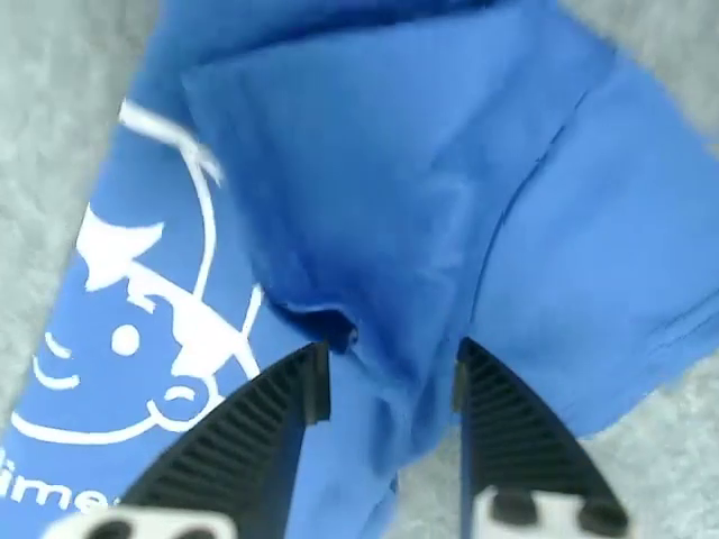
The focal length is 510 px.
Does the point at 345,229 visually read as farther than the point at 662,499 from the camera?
No

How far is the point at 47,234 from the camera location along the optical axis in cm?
18.6

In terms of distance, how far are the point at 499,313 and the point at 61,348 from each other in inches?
6.39

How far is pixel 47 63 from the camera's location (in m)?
0.17

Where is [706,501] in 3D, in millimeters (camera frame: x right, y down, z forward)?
(141, 93, 203)

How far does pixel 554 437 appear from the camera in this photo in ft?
0.30

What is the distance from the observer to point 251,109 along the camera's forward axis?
0.15 m

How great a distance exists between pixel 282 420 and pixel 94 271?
0.11 m

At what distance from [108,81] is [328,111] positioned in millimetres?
78

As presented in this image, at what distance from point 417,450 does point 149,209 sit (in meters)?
0.13

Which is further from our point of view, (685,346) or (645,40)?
(685,346)

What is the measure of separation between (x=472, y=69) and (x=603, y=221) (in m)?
0.07

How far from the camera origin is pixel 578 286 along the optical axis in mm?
180

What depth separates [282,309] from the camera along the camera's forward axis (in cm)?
16.7

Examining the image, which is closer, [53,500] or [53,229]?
[53,229]

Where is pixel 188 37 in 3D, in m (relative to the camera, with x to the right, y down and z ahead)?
(-0.052, -0.071, 0.156)

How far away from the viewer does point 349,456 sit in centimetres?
19.8

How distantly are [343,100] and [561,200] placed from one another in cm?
8.0

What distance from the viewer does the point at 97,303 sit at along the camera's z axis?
183 millimetres

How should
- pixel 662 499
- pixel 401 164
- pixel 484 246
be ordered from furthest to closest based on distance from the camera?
pixel 662 499, pixel 484 246, pixel 401 164

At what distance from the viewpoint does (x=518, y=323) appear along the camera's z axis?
186 mm

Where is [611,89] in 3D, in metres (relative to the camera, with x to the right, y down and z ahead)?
(0.080, -0.057, 0.161)

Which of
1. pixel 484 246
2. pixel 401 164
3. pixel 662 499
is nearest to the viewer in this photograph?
pixel 401 164
